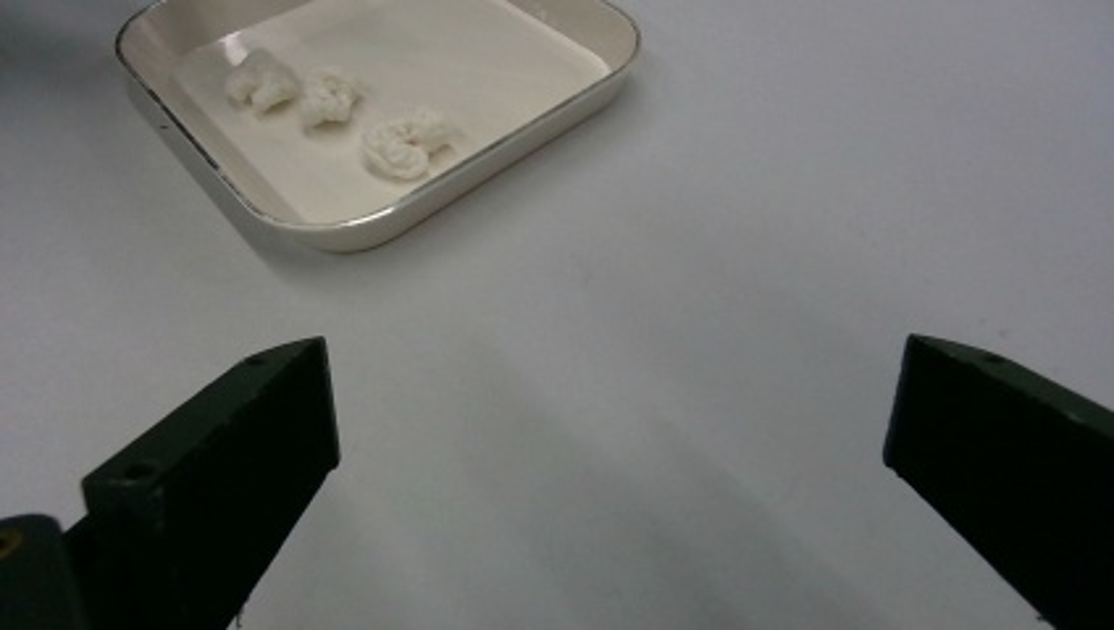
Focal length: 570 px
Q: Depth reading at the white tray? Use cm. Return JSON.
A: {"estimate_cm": 21.8}
